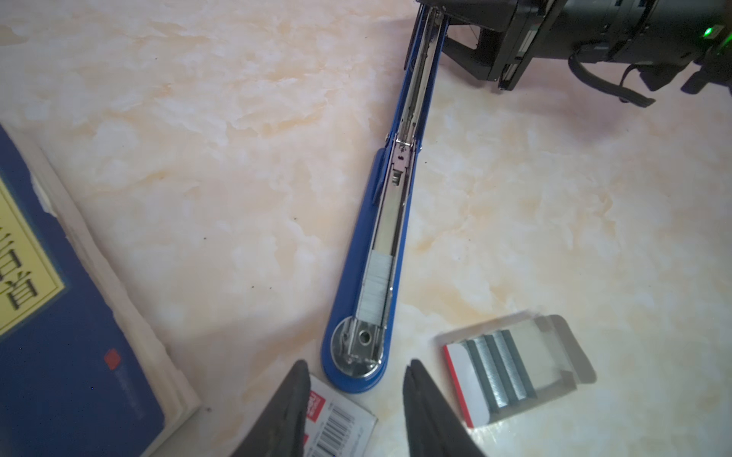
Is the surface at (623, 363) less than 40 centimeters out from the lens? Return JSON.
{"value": true}
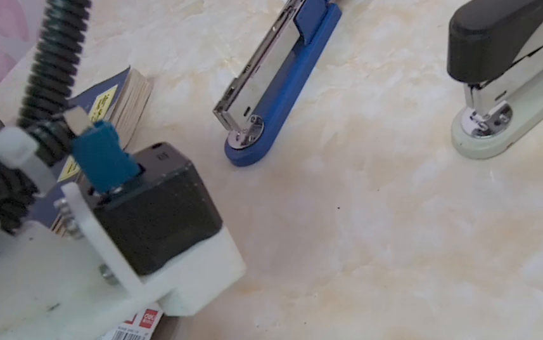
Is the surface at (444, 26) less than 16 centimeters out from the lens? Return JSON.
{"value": false}
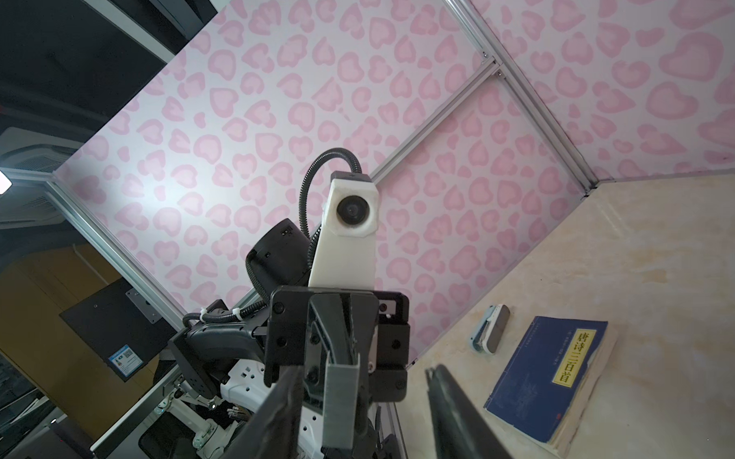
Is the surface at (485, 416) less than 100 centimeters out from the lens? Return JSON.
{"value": true}
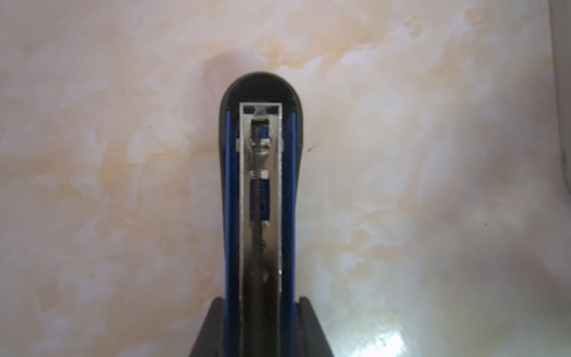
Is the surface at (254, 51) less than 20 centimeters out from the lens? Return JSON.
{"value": true}
